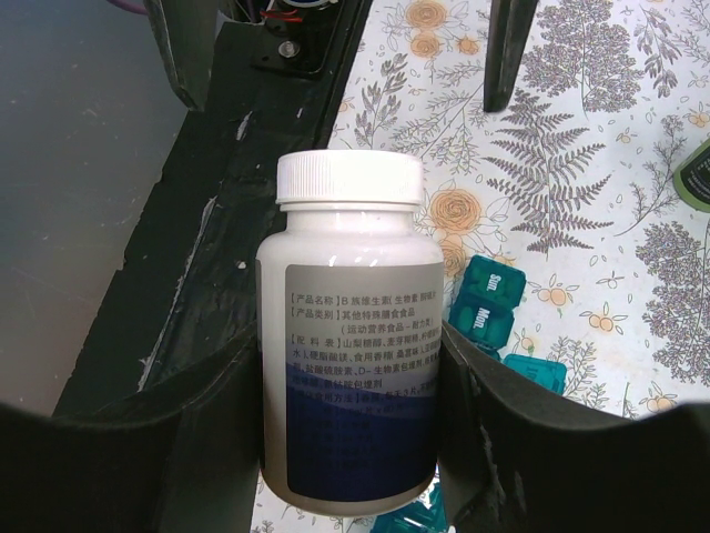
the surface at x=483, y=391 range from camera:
8.5 centimetres.
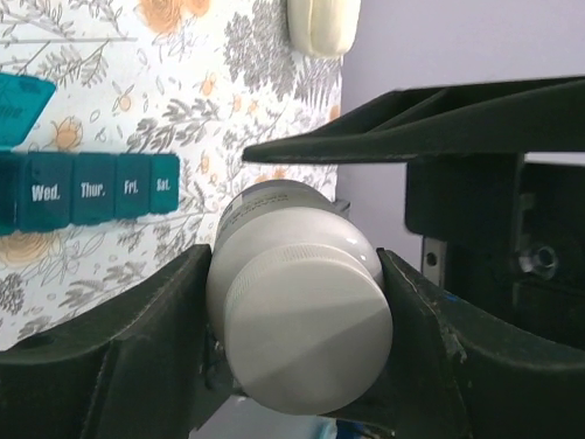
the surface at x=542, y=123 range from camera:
12.4 centimetres.
